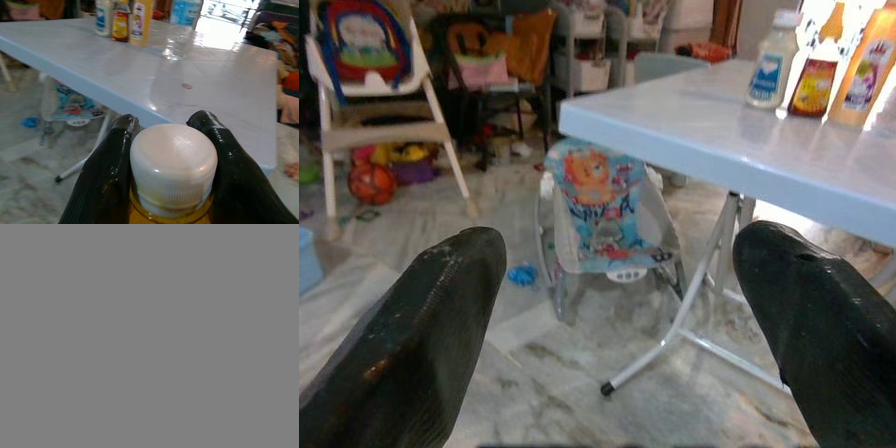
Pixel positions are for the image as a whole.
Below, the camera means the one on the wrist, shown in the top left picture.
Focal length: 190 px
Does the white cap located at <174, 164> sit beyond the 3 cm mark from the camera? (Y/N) Y
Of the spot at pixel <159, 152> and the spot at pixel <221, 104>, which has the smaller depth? Looks like the spot at pixel <159, 152>.
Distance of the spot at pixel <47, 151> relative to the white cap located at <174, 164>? approx 118.5 cm
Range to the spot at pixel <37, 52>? It's 41.5 cm away.
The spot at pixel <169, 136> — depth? 6.7 cm from the camera.
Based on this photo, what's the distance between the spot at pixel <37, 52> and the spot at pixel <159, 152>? That's roughly 45.5 cm.
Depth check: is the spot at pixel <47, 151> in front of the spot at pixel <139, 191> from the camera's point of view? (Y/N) N
